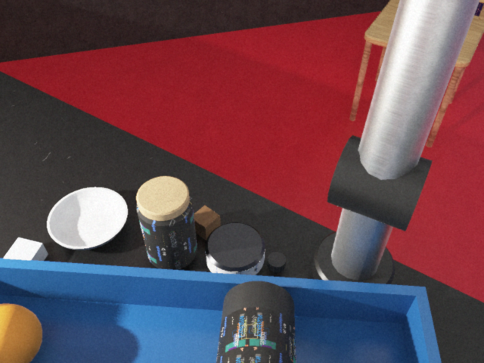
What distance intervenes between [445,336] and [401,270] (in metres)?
0.11

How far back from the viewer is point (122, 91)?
8.266 feet

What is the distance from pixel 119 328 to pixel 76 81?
221.6 centimetres

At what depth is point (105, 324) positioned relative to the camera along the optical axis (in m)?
0.63

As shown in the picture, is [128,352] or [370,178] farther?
[128,352]

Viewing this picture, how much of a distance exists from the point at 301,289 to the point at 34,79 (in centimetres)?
243.8

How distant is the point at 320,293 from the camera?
1.933 ft

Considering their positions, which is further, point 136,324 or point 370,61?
point 370,61

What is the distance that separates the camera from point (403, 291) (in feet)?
1.91

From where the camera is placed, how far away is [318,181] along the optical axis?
6.835 feet

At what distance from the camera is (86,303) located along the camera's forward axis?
64.8 centimetres

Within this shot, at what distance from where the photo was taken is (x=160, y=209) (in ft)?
1.96

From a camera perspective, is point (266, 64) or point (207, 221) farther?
point (266, 64)

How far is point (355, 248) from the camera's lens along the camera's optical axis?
0.59 meters

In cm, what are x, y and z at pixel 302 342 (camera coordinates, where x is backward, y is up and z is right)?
(-61.1, -20.6, 7.7)

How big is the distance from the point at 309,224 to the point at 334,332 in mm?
180

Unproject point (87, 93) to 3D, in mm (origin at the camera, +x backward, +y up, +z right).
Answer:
(-2510, 461, -810)
